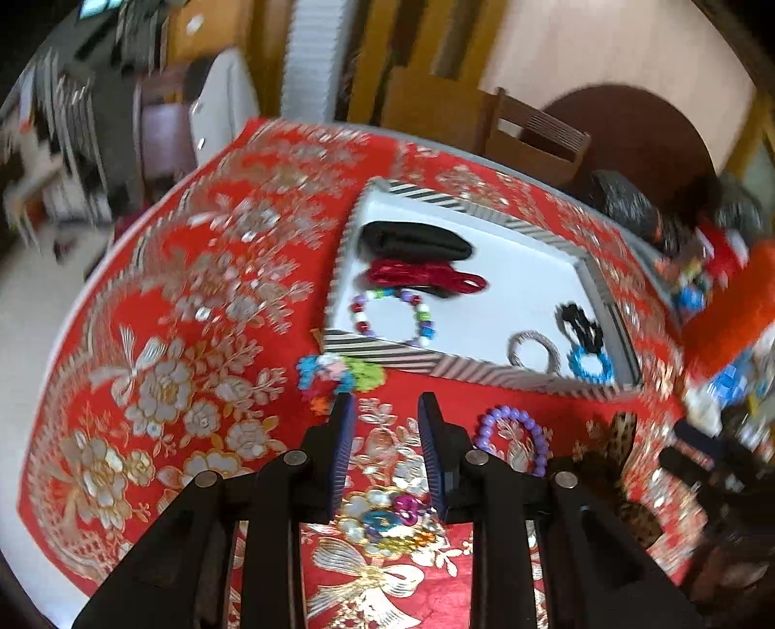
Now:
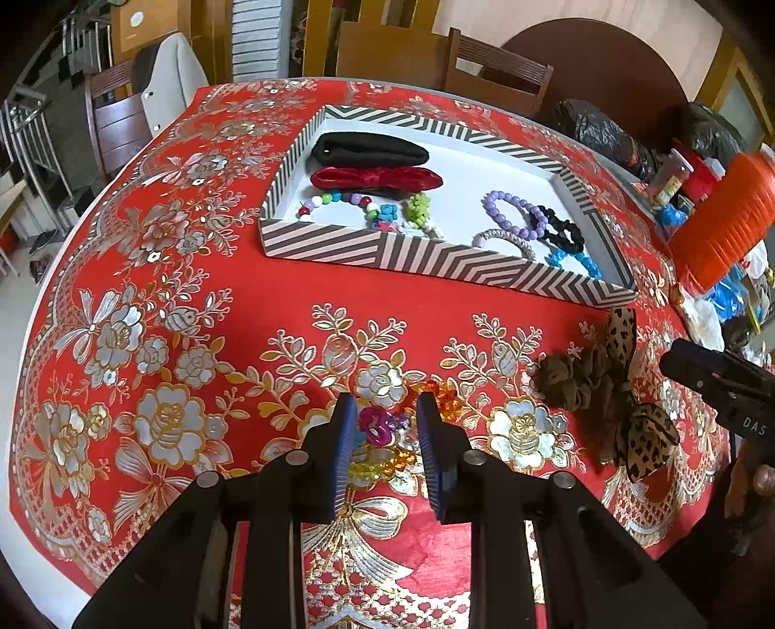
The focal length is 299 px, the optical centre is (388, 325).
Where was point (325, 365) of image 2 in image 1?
[368, 455]
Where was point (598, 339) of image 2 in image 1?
[602, 438]
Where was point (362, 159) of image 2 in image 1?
[414, 250]
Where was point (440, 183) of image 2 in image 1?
[484, 284]
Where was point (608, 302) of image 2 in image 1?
[617, 399]
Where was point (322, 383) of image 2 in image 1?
[364, 471]
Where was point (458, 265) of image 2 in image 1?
[491, 374]
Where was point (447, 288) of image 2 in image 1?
[477, 393]
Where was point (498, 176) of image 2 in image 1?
[533, 268]
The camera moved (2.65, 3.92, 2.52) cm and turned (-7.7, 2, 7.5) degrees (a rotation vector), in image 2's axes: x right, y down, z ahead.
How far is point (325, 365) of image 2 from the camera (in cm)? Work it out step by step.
Same point in image 1: (368, 455)
Lens distortion: too large to triangulate
Depth ≈ 16.8 cm
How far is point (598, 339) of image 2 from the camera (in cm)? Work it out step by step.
Same point in image 1: (602, 438)
Lens distortion: too large to triangulate
Depth ≈ 21.9 cm
